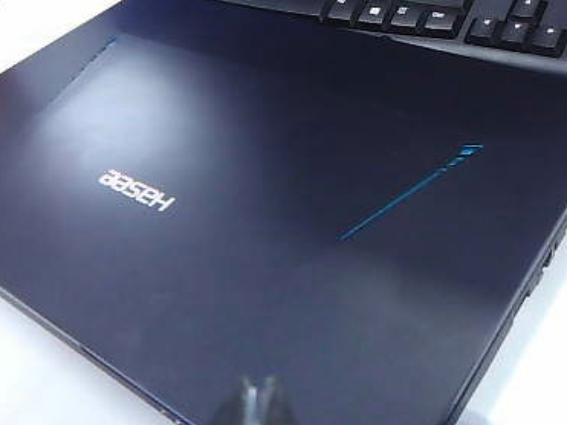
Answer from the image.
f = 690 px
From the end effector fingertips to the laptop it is 9 inches.
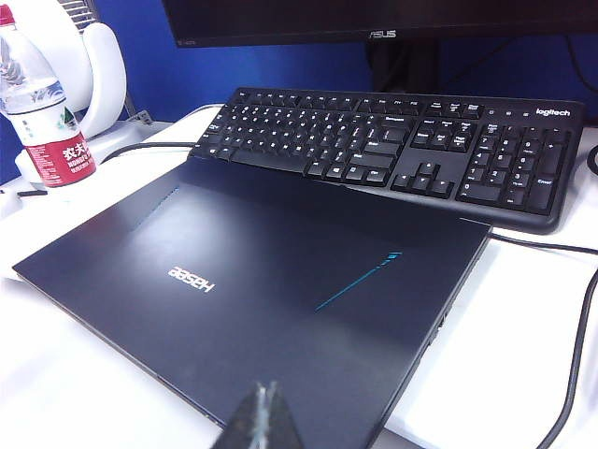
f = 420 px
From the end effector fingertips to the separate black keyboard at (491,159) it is 15 inches.
